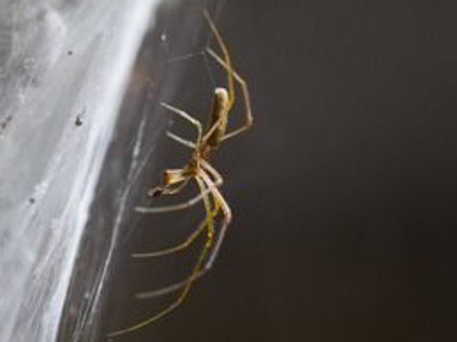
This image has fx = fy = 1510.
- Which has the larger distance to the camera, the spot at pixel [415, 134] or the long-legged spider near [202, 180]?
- The spot at pixel [415, 134], it's more distant.
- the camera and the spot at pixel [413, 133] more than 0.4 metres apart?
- Nope
